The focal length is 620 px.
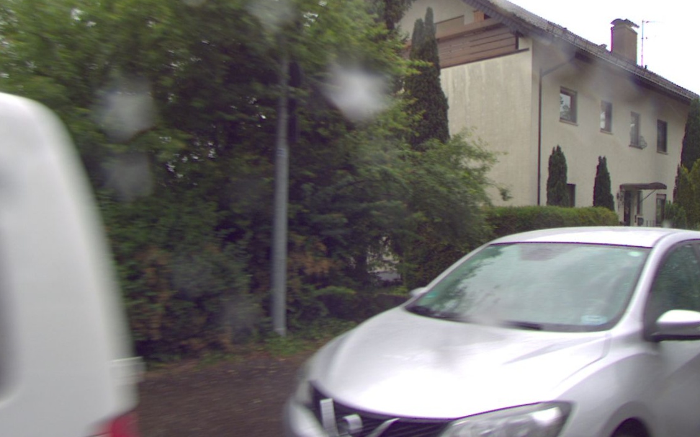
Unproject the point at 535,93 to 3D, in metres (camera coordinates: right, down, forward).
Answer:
(5.21, -3.40, 17.58)

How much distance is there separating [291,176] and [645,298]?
4918 millimetres

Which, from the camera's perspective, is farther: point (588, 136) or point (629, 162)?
point (629, 162)

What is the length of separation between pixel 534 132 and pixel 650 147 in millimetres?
9113

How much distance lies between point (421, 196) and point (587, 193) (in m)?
13.2

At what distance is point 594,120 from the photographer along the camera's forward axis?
20.6 m

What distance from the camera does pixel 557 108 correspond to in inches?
736

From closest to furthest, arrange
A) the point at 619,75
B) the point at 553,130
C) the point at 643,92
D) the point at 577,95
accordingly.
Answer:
the point at 553,130, the point at 577,95, the point at 619,75, the point at 643,92

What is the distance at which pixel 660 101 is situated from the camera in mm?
24776

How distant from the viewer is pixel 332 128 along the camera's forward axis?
834 cm

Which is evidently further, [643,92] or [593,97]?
[643,92]

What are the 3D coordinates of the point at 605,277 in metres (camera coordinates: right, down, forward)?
(2.22, 0.50, 5.45)

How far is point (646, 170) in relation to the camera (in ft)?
78.0

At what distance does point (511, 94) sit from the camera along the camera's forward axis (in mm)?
18052

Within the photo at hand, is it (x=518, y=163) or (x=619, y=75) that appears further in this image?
(x=619, y=75)

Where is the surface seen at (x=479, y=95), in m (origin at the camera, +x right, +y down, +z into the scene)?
(3.90, -3.58, 18.80)

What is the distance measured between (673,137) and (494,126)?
11.7 meters

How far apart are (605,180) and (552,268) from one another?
608 inches

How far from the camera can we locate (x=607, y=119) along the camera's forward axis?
21605 mm

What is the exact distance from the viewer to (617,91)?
21.8 meters

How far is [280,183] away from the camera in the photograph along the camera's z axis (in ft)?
26.4

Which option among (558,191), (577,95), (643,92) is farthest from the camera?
(643,92)

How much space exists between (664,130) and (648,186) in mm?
3569
